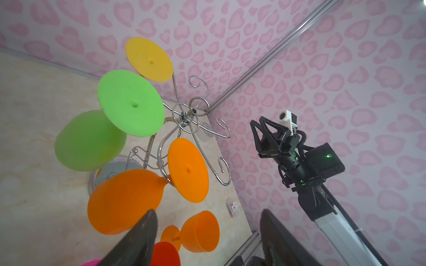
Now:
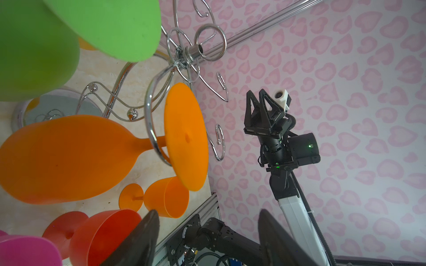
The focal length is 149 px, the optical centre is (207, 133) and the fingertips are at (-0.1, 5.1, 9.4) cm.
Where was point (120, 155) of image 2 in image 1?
[151, 191]
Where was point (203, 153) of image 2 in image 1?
[203, 178]
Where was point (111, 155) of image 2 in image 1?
[144, 190]
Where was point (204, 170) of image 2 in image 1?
[204, 190]
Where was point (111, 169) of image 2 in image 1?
[145, 200]
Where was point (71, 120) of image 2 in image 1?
[121, 175]
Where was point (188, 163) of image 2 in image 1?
[190, 187]
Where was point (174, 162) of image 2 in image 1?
[178, 187]
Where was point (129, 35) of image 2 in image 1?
[147, 123]
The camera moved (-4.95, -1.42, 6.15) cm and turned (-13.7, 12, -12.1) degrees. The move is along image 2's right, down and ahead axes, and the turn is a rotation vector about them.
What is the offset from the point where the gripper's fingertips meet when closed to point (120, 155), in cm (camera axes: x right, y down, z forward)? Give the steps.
Match in image 1: (151, 191)
Lens distortion: small, but non-square pixels can throw off triangulation
Depth by eye ~ 12.5 cm
Right of the camera = (x - centre x) * depth / focal length = (120 - 207) * 12.5 / 149 = -7.3 cm
Down from the camera = (y - centre y) * depth / focal length = (155 - 133) * 12.5 / 149 = 1.8 cm
From the fingertips = (right, down, depth) - fingertips = (-7.3, 1.8, 12.5) - (-0.1, 5.1, 9.4) = (-7.2, -3.3, 3.1) cm
Between the fingers? no
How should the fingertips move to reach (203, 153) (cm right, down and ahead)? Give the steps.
Match in image 1: (203, 178)
Lens distortion: small
With the camera's turn undone = (203, 178) rotated by (13.7, -12, 12.1) degrees = (166, 137)
Parallax in x = 166 - 203 = -37 px
Pixels from centre = 166 - 207 = -41 px
Depth = (focal length * move right - pixels from centre * move ahead) / parallax = (149 * (-4.95) - (-41) * 6.15) / (-37) = (-737.55 - (-252.15)) / (-37) = -485.4 / (-37) = 13.1 cm
Right of the camera = (x - centre x) * depth / focal length = (203 - 207) * 13.1 / 149 = -0.4 cm
Down from the camera = (y - centre y) * depth / focal length = (153 - 133) * 13.1 / 149 = 1.8 cm
From the fingertips = (right, down, depth) - fingertips = (-0.4, 1.8, 13.1) - (-0.1, 5.1, 9.4) = (-0.3, -3.3, 3.7) cm
Between the fingers? no
